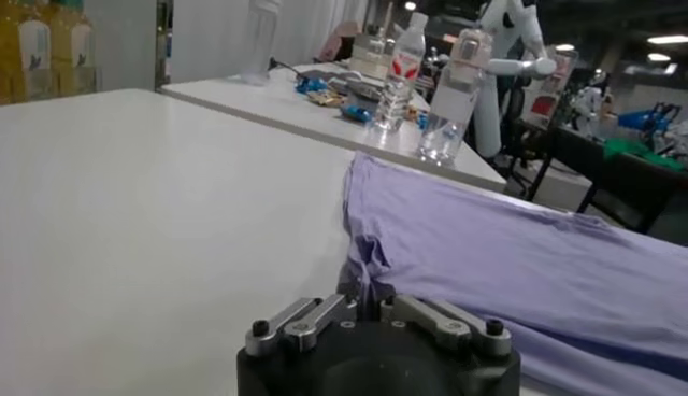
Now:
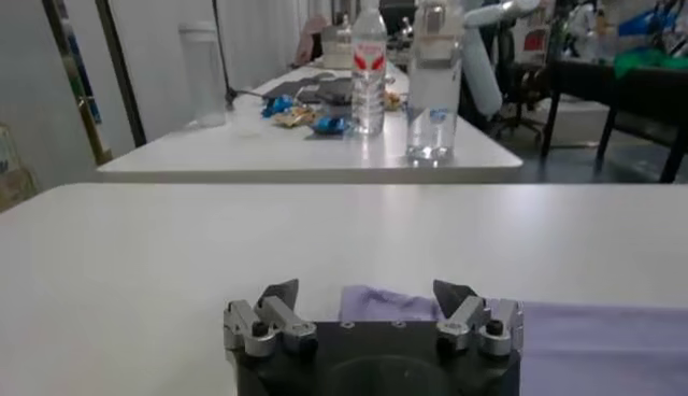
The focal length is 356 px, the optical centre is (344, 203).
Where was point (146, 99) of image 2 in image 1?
[177, 48]
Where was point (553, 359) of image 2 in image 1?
[495, 276]
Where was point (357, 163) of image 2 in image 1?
[376, 145]
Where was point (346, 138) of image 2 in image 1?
[368, 127]
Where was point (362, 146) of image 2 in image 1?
[381, 136]
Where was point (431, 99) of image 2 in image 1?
[449, 112]
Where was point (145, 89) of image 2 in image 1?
[179, 38]
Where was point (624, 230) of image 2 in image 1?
[564, 237]
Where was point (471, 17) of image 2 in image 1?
[493, 64]
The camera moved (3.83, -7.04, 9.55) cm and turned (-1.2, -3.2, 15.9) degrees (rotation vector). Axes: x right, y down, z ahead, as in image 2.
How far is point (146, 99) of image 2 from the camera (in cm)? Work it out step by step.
Match in image 1: (177, 48)
Lens distortion: small
With the camera's turn undone = (177, 48) rotated by (1.2, 3.2, -15.9) degrees = (163, 92)
Shift in x = 163 - 146 = 17 px
Pixels from centre = 163 - 344 = -181 px
Depth = (focal length * move right - pixels from centre * move ahead) / shift = (356 * 3.83 - (-181) * 9.55) / 17 = (1363.48 - (-1728.55)) / 17 = 3092.03 / 17 = 181.9 cm
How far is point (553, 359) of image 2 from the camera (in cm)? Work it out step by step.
Match in image 1: (495, 276)
Lens distortion: small
With the camera's turn undone = (495, 276) rotated by (1.2, 3.2, -15.9) degrees = (532, 222)
Shift in y = 222 - 359 = -137 px
Pixels from centre = 222 - 203 = 19 px
Depth = (focal length * move down - pixels from centre * move ahead) / shift = (356 * (-7.04) - 19 * 9.55) / (-137) = (-2506.24 - 181.45) / (-137) = -2687.69 / (-137) = 19.6 cm
